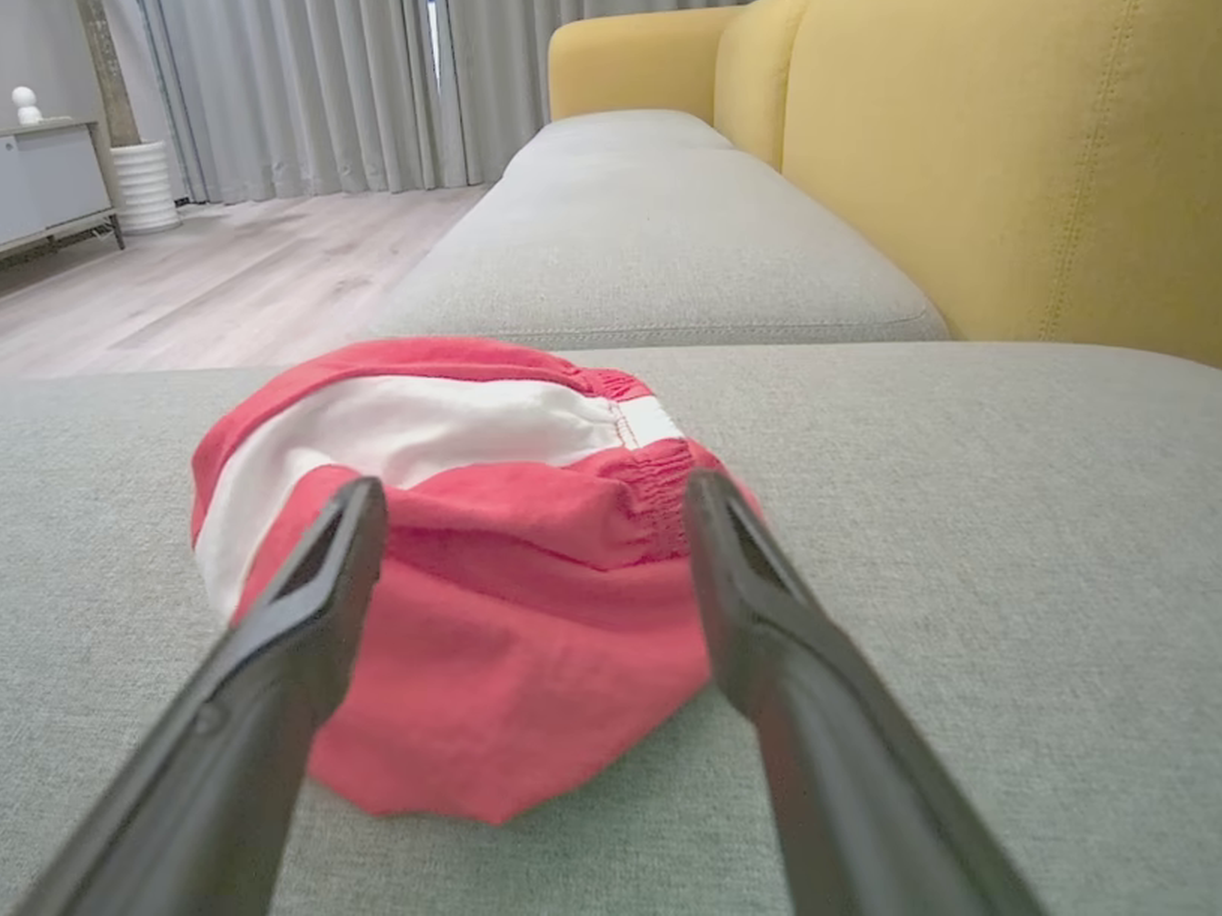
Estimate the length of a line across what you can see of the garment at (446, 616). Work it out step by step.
True span ≈ 13.4 cm
Edge pixels: (434, 811), (465, 340)
Apparent span = sqrt((465 - 434)^2 + (811 - 340)^2) = 472 px
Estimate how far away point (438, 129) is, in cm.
367.6
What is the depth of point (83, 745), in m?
0.23
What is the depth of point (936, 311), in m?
0.66
